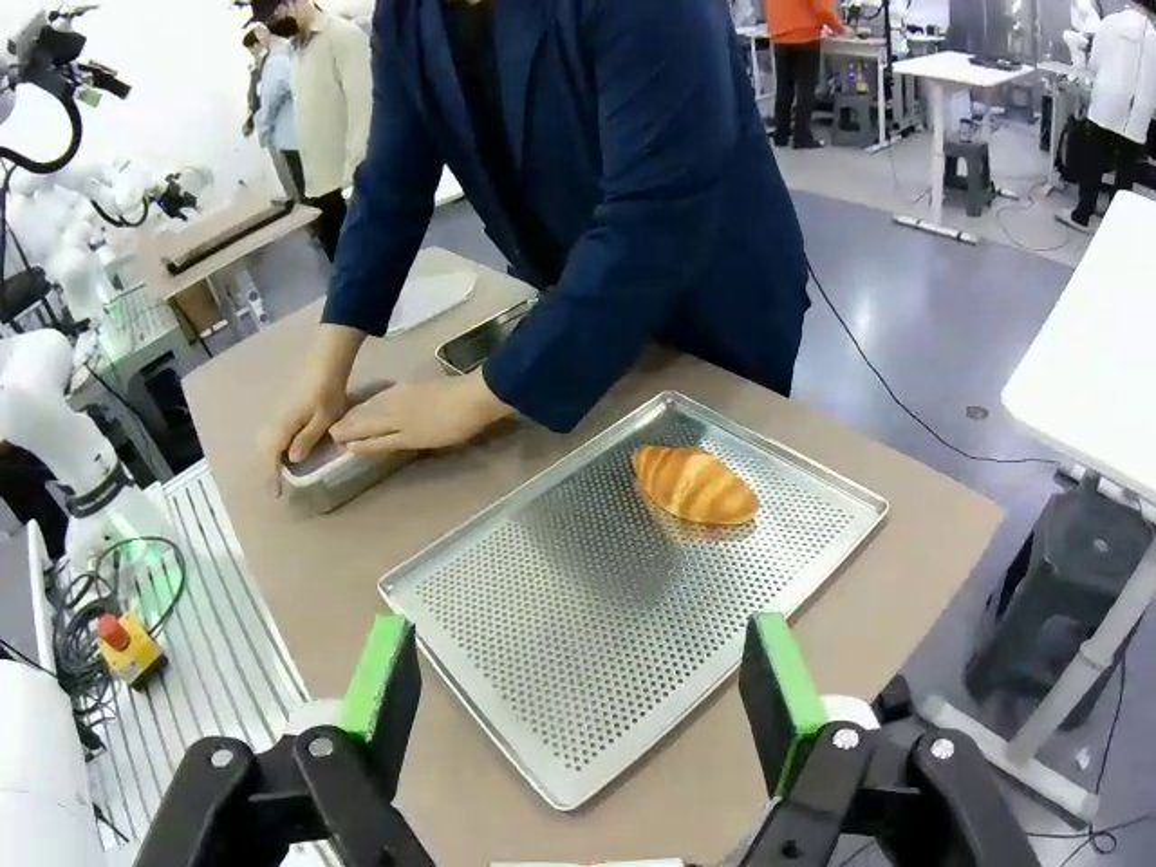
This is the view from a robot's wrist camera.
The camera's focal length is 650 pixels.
Width of the croissant please. Measure in cm. Just the number. -> 6.5
How much distance separates the camera from the croissant? Measure in cm. Just the number. -> 60.6
